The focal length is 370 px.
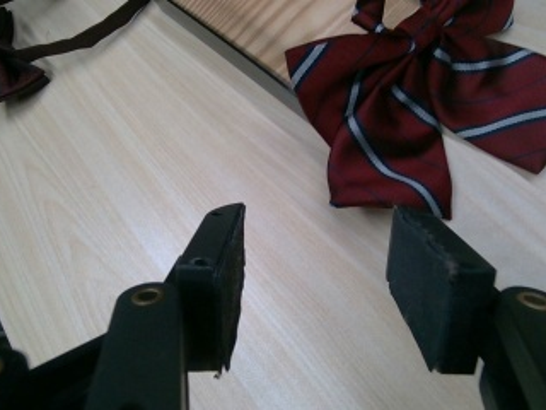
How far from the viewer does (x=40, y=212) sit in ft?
0.86

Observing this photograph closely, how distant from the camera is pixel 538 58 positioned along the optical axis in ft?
0.61

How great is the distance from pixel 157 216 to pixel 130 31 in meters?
0.16

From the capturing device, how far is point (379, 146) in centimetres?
18.3

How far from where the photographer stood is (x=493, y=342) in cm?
6.6

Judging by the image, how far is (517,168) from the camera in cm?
17.8

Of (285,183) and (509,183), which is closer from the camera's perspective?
(509,183)

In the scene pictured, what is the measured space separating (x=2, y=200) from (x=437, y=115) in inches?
11.90

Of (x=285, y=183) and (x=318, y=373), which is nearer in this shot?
(x=318, y=373)

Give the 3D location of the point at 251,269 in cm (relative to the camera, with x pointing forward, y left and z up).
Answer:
(20.4, 1.2, -3.5)

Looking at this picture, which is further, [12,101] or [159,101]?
[12,101]

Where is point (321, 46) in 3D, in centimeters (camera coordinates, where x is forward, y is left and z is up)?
(15.6, -2.1, 6.7)

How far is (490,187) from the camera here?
0.18 m

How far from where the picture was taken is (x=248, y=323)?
196 millimetres

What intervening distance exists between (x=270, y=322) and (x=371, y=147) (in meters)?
0.10

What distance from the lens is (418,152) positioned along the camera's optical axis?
0.612ft

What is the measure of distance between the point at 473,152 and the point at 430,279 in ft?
0.45
